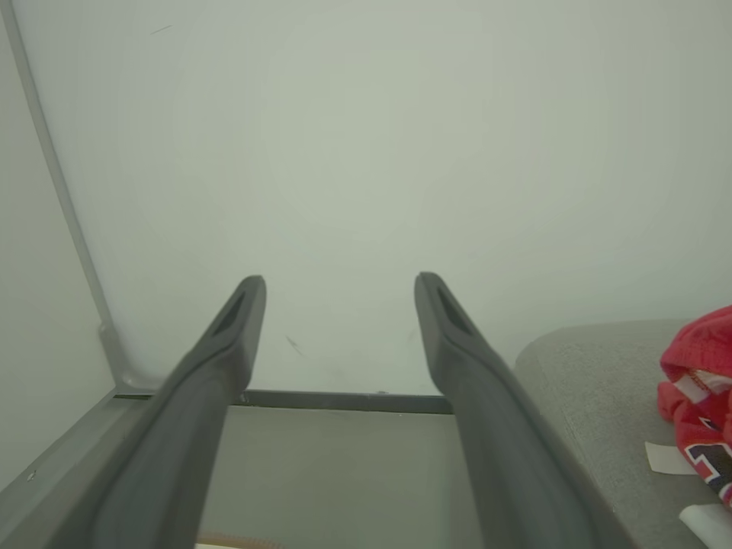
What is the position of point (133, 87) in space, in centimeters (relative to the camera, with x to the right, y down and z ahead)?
(-48.2, -39.0, 75.5)

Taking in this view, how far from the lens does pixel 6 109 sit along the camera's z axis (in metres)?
0.741

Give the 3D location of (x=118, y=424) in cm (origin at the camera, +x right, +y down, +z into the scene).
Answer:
(-67.9, 41.1, 93.5)

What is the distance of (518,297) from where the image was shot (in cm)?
80.1

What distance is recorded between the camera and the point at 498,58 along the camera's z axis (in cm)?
65.5

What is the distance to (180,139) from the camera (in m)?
0.782

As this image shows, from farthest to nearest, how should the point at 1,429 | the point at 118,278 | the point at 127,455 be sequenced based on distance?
the point at 118,278
the point at 1,429
the point at 127,455

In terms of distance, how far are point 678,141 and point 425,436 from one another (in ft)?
2.350

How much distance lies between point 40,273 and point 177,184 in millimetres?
388

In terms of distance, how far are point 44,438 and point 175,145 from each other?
0.734 metres

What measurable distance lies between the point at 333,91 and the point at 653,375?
635 millimetres

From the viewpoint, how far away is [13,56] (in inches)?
29.88

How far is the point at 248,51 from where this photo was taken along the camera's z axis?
69.9cm

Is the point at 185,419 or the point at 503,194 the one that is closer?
the point at 185,419

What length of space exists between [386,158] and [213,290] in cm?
51.7

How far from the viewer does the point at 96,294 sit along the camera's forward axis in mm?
946

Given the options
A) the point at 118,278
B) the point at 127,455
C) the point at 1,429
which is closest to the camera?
the point at 127,455

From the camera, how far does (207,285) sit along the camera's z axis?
35.43 inches

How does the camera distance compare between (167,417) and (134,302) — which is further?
(134,302)

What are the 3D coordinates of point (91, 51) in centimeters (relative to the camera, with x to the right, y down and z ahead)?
(-56.2, -46.1, 73.6)

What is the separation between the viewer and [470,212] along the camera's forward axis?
0.752m

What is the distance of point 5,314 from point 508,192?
1043mm
